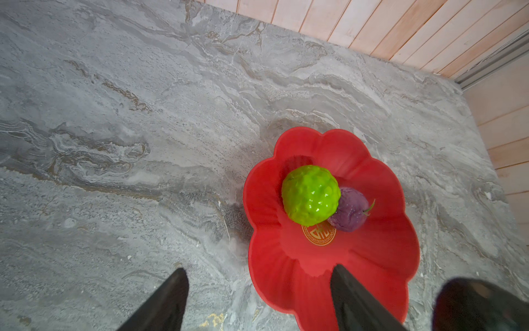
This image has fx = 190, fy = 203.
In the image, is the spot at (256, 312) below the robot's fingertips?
yes
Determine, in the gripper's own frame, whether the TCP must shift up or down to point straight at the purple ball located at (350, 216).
down
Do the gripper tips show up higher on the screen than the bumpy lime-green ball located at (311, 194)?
no
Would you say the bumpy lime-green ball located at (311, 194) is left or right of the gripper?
right
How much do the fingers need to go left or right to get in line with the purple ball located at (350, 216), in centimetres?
right: 12.1
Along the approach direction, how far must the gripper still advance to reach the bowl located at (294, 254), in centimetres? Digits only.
11.8
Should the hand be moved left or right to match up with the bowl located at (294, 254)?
right
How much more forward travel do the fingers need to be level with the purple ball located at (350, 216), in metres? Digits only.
0.129
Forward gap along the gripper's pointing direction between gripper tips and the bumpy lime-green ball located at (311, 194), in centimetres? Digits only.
11.9
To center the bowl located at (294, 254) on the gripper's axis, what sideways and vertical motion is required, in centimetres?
right: 5.1, down: 12.3
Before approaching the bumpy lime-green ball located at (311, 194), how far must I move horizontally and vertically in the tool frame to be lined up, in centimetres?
right: 6.3, down: 3.2
